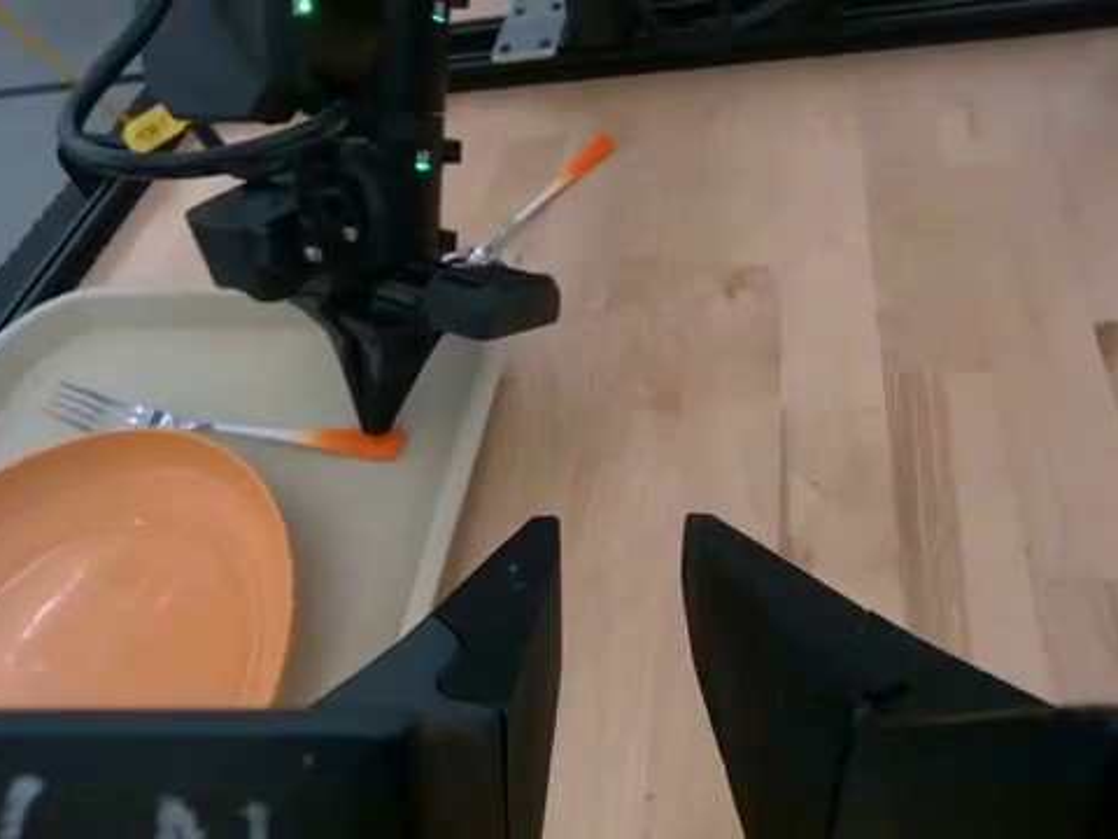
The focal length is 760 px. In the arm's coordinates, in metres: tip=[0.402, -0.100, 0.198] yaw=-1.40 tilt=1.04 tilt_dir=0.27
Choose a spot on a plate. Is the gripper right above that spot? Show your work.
Plate: pixel (87, 590)
Where the gripper would land: (680, 835)
Gap right in the picture ~ -0.283 m
Gap up in the picture ~ 0.119 m
Picture right, in the arm's axes = (cos(yaw), sin(yaw)) = (cos(-1.40), sin(-1.40)) = (0.170, -0.985)
Picture up, in the arm's axes = (-sin(yaw), cos(yaw)) = (0.985, 0.170)
Move = gap right * picture right + gap up * picture up = -0.283 * (0.170, -0.985) + 0.119 * (0.985, 0.170) = (0.069, 0.299) m
Goal = tip + move = (0.402, -0.100) + (0.069, 0.299) = (0.471, 0.199) m
Length of the move = sqrt(0.069**2 + 0.299**2) = 0.307 m
Lined up (within 0.02 m)? 0.307 >= 0.02, so no
